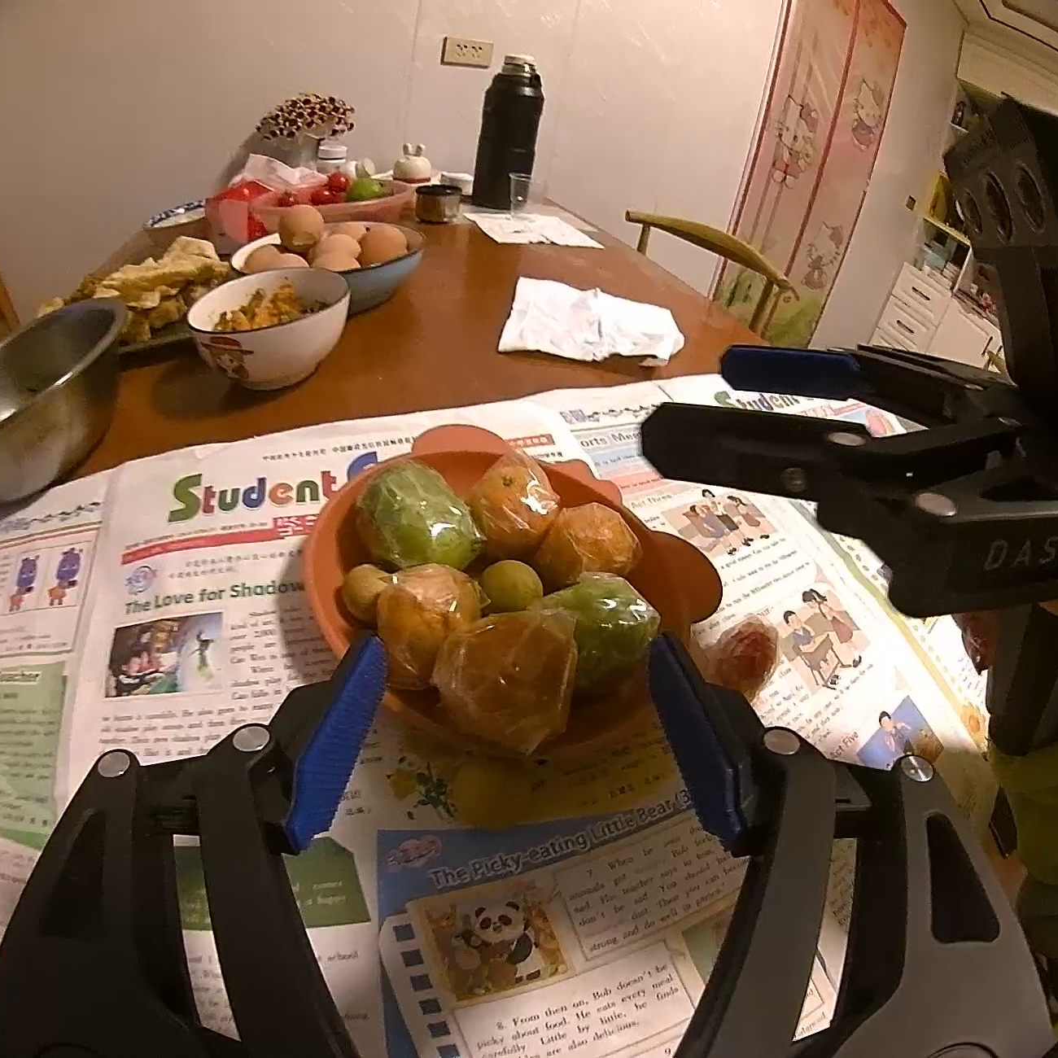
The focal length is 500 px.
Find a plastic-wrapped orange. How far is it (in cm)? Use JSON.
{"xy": [588, 538], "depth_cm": 18.9}
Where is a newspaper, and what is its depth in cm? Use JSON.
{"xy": [137, 611], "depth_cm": 17.6}
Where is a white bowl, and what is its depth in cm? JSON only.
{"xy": [268, 358], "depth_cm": 26.5}
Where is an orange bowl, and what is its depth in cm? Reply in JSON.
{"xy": [679, 582], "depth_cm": 19.5}
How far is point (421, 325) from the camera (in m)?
0.387
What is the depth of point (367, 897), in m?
0.122
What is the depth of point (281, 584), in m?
0.200
